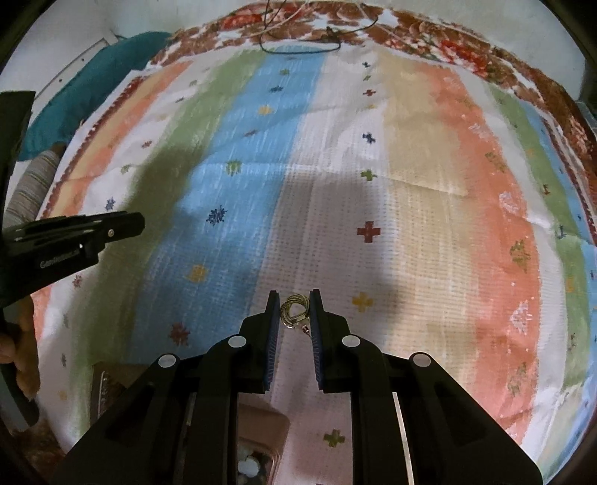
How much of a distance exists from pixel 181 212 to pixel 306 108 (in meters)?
0.202

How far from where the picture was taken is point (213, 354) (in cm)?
6.9

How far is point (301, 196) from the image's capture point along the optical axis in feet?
0.680

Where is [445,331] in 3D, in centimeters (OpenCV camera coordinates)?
(11.9, 7.1, 14.9)

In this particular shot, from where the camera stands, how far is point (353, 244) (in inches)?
7.27

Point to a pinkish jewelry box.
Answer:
(261, 444)

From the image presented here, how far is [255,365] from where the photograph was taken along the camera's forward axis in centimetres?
6.9

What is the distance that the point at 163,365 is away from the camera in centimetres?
6.0

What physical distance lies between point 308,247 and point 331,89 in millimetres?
251

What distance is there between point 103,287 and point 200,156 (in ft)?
0.640

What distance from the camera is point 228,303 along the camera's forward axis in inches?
6.97

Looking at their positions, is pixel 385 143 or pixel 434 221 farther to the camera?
pixel 385 143

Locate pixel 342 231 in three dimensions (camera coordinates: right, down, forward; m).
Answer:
(0.037, -0.010, 0.191)

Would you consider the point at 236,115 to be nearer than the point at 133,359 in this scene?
No

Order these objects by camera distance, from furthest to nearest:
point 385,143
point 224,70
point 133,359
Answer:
1. point 224,70
2. point 385,143
3. point 133,359

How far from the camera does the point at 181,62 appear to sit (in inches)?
16.65

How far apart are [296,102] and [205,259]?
23.8cm

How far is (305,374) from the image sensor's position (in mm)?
149
